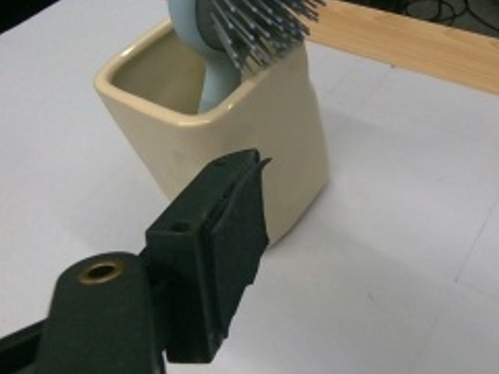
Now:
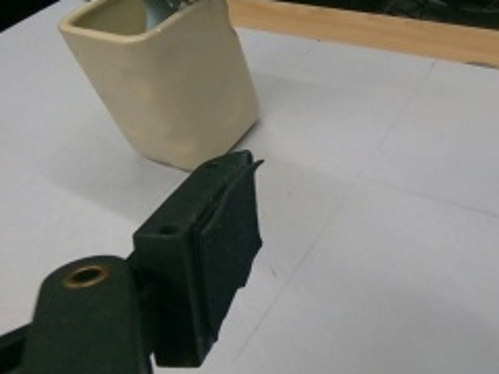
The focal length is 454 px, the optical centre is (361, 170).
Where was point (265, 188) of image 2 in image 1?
[339, 284]
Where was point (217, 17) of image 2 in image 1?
[296, 76]
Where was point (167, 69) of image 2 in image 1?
hidden
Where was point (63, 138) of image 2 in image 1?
[94, 178]
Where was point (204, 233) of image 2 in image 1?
on the gripper
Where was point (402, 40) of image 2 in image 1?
[489, 68]
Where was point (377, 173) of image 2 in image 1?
[480, 279]
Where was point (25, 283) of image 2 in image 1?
out of view
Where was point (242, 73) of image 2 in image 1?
[316, 136]
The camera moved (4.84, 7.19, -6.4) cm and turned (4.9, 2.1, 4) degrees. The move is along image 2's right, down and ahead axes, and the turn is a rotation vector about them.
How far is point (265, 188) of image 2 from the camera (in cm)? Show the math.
In image 1: (339, 284)
Lens distortion: small
With the camera's turn undone = (339, 284) rotated by (-4.9, -2.1, -4) degrees = (331, 328)
Disparity in y = 328 - 188 = 140 px
Pixels from centre = 328 - 170 = 158 px
Depth = (focal length * move down - pixels from centre * move ahead) / disparity = (454 * 7.19 - 158 * (-6.4)) / 140 = (3264.26 - (-1011.2)) / 140 = 4275.46 / 140 = 30.5 cm
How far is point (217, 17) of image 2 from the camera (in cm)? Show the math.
In image 1: (296, 76)
Lens distortion: small
With the camera's turn undone = (296, 76) rotated by (-4.9, -2.1, -4) degrees = (275, 121)
Disparity in y = 121 - 17 = 104 px
Pixels from centre = 121 - 170 = -49 px
Depth = (focal length * move down - pixels from centre * move ahead) / disparity = (454 * 7.19 - (-49) * (-6.4)) / 104 = (3264.26 - 313.6) / 104 = 2950.66 / 104 = 28.4 cm
